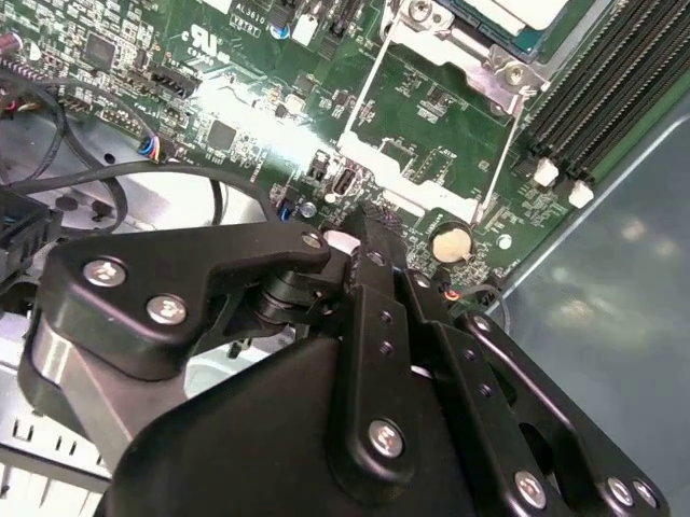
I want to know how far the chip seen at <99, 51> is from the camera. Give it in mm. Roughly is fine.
I'd say 177 millimeters.

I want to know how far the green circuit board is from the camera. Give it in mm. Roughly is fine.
I'd say 186 millimeters.

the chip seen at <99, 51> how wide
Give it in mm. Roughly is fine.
I'd put it at 12 millimeters.

